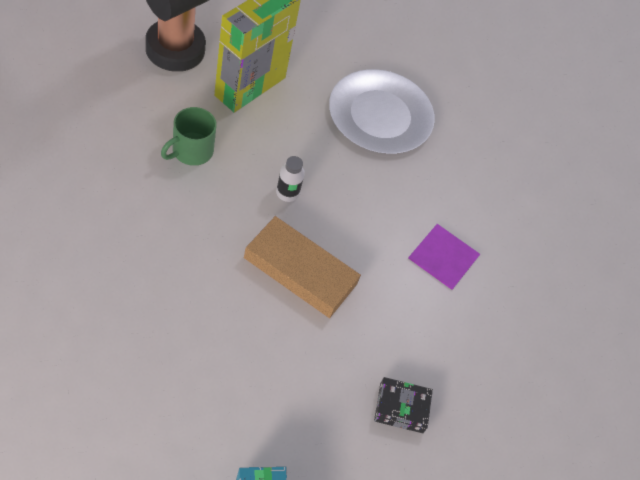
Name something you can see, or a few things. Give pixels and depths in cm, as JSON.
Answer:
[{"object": "mug", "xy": [192, 128], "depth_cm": 168.0}]

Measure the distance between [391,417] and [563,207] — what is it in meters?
0.59

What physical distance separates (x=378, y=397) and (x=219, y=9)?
2.957 feet

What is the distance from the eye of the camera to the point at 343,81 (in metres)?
1.81

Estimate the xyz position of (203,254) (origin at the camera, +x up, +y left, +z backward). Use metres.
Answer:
(-0.025, 0.203, -1.561)

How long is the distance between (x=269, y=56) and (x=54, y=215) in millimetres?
494

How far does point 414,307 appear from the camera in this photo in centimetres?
157.5

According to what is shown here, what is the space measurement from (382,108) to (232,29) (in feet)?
1.23

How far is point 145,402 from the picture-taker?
1.41 m

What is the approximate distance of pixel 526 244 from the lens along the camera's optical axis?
1688mm

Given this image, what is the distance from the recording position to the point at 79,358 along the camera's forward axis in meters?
1.43

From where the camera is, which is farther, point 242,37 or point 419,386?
point 242,37

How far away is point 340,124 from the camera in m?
1.75

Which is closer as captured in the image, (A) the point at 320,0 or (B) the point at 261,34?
(B) the point at 261,34

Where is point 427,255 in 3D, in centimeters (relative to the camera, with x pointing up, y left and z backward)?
(-2.8, -19.6, -163.1)

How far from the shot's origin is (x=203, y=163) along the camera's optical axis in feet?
5.45

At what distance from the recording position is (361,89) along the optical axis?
1815 mm
